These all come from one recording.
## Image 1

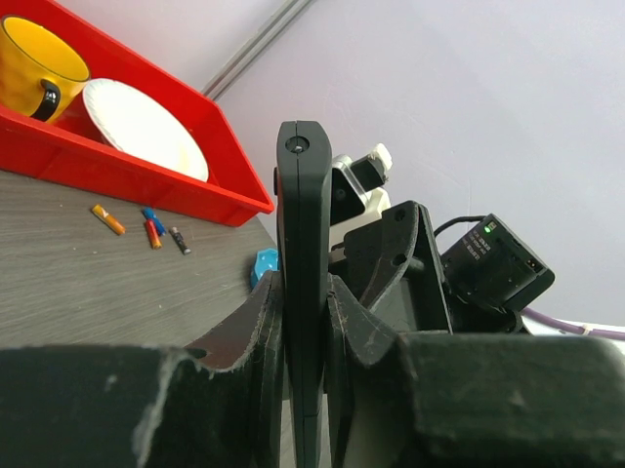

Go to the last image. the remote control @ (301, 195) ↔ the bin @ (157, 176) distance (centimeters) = 43
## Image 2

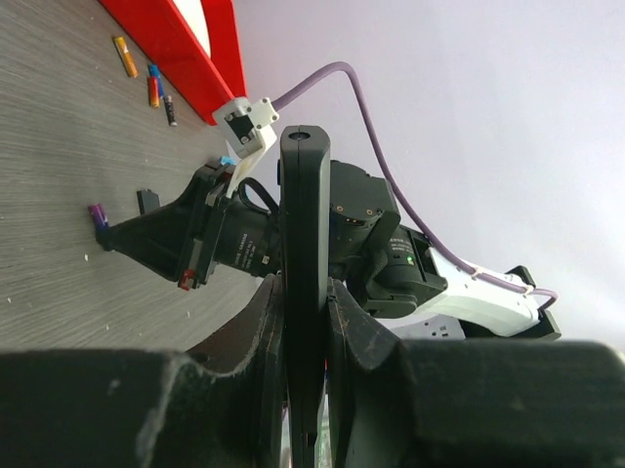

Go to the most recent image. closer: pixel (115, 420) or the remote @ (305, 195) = pixel (115, 420)
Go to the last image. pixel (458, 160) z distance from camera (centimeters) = 83
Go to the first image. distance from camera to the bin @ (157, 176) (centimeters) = 47
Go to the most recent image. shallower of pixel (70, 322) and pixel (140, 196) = pixel (70, 322)
